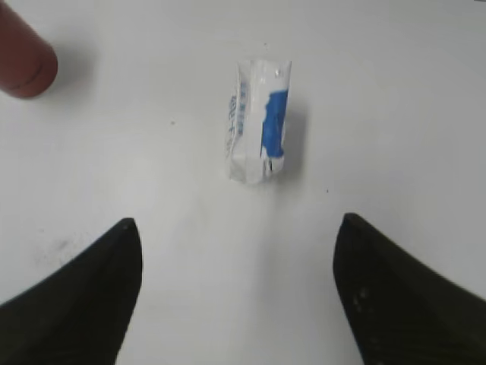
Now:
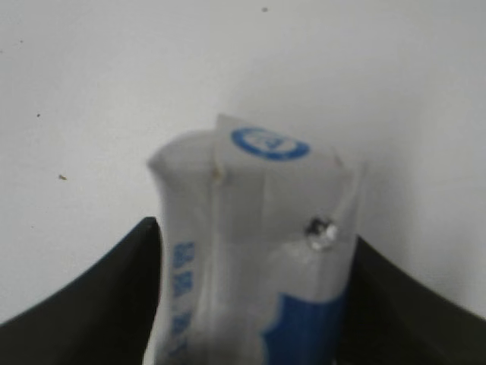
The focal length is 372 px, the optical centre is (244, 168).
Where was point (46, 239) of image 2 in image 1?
[181, 160]
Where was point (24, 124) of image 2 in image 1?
[173, 109]
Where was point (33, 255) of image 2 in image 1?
[175, 167]
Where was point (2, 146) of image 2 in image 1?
[163, 119]
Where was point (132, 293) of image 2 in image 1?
on the gripper
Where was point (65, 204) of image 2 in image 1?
[190, 144]
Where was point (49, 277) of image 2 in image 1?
[182, 178]
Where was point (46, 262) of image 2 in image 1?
[181, 171]
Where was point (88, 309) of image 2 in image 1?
on the gripper
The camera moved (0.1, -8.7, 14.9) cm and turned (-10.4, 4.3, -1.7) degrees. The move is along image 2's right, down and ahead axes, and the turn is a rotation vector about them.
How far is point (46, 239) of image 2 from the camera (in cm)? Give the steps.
Match in image 1: (181, 160)
Lens distortion: small
Without the rotation = (181, 160) rotated by (10.4, -4.3, 1.7) degrees = (151, 88)
Shift in y = 88 - 239 = -151 px
Pixels from centre = 88 - 168 = -80 px
Depth = (focal length × move down - pixels from centre × move ahead) / shift = (372 × (-8.7) - (-80) × 14.9) / (-151) = (-3236.4 - (-1192)) / (-151) = -2044.4 / (-151) = 13.5 cm
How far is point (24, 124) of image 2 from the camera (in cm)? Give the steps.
Match in image 1: (173, 109)
Lens distortion: small
Without the rotation = (173, 109) rotated by (10.4, -4.3, 1.7) degrees = (142, 32)
Shift in x = 142 - 24 = 118 px
Pixels from centre = 142 - 244 = -102 px
Depth = (focal length × move right - pixels from centre × move ahead) / shift = (372 × 0.1 - (-102) × 14.9) / 118 = (37.2 - (-1519.8)) / 118 = 1557 / 118 = 13.2 cm
